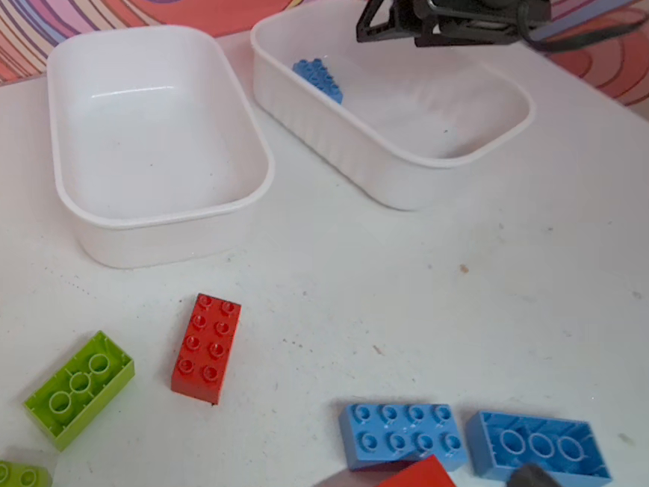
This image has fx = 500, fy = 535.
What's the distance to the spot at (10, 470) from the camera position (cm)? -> 24.3
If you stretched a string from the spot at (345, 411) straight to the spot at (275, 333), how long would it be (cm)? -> 7.1
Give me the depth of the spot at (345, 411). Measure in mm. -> 325
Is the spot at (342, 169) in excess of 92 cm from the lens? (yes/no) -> No
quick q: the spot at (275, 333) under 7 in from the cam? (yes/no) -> No
